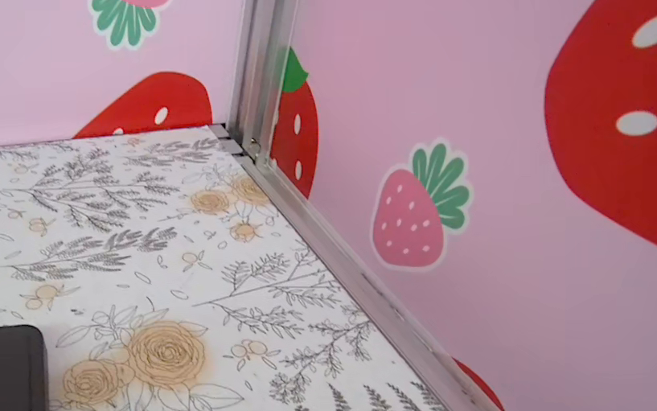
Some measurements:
**Question:** How far off is the point at [361, 205] from whoever took this picture? Report lengths in metres. Tell me briefly.
**Answer:** 0.429 m from the camera.

**Question:** i need the depth for the point at [131, 163]
Report lengths in metres. Tell me briefly.
**Answer:** Its depth is about 0.397 m.

**Question:** how far past the point at [121, 404] is the point at [334, 177], depth-wise
Report lengths in metres. Tell me briefly.
**Answer:** By about 0.233 m.

